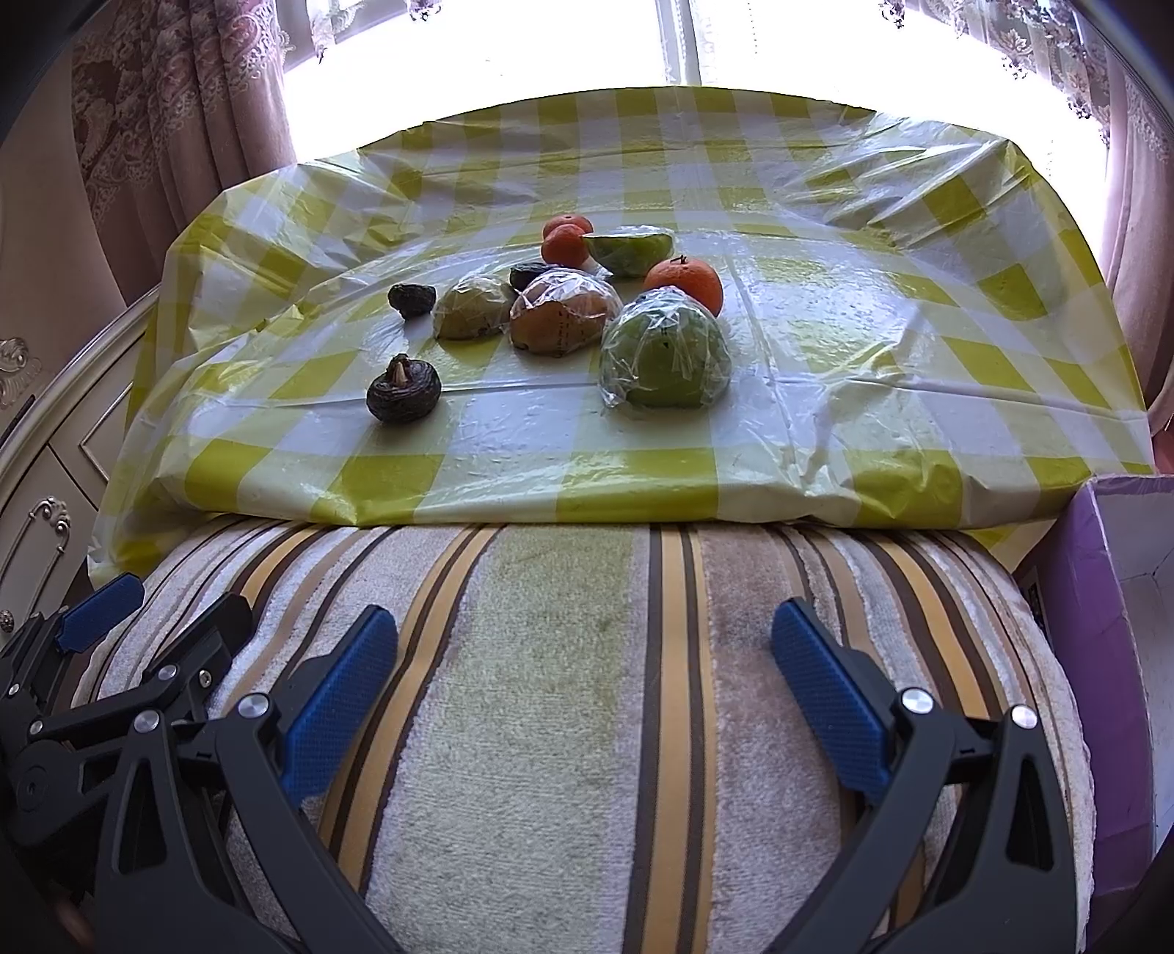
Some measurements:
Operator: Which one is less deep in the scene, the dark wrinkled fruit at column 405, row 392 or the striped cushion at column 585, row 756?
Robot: The striped cushion.
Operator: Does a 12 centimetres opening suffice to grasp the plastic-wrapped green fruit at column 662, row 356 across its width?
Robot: Yes.
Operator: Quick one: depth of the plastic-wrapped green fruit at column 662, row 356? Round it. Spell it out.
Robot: Eighteen centimetres.
